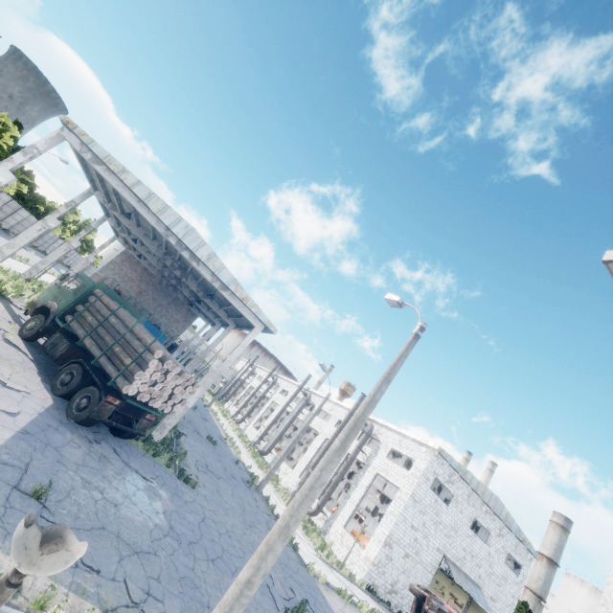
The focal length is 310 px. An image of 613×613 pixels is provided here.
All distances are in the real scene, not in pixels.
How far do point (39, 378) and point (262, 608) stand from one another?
11.2 metres

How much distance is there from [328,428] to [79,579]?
107 feet

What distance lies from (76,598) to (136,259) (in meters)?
33.3

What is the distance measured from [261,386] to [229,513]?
142 feet

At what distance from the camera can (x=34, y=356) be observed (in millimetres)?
12891

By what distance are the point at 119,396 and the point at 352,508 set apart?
23093 millimetres

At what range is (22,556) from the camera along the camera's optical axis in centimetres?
128

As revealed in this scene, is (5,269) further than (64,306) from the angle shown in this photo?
Yes

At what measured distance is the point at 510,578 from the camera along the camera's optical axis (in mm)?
28609

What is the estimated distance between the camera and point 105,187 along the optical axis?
18578 mm

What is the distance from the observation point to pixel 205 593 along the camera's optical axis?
812cm

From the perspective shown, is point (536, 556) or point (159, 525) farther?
point (536, 556)

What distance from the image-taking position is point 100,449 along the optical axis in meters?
10.4

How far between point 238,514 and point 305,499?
36.0 feet

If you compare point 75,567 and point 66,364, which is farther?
point 66,364

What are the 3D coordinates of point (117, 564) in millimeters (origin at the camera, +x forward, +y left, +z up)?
(6699, 4135, -5642)

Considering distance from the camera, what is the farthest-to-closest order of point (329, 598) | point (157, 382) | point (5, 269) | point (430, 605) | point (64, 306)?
point (5, 269), point (430, 605), point (329, 598), point (64, 306), point (157, 382)

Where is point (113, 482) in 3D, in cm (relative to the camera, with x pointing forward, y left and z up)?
(933, 587, -535)

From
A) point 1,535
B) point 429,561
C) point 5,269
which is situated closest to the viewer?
point 1,535

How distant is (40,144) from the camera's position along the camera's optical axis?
13.8 metres

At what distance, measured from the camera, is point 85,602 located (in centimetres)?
542

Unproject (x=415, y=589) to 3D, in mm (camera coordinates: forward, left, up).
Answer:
(18125, -6429, -16737)

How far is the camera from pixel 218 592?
860 centimetres
